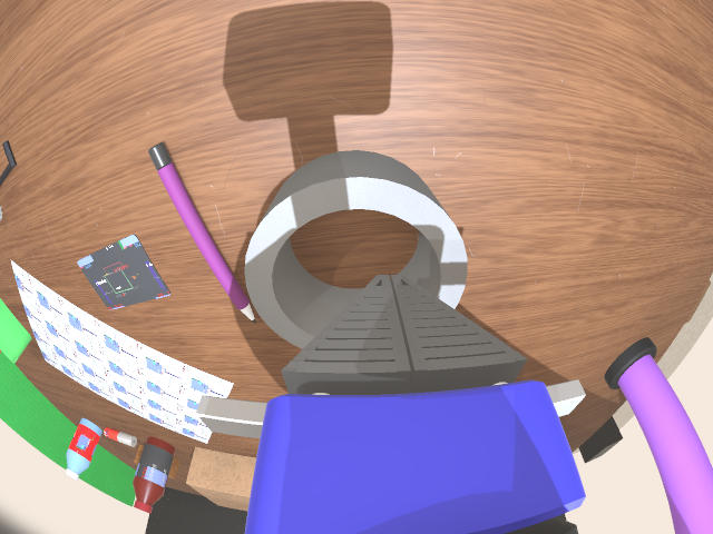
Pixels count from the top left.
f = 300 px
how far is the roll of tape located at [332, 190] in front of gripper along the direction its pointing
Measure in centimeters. 2.7
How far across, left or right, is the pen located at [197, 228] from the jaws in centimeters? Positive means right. -10.2
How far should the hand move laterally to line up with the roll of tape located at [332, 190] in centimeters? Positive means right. -2.0
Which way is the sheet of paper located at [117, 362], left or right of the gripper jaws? left
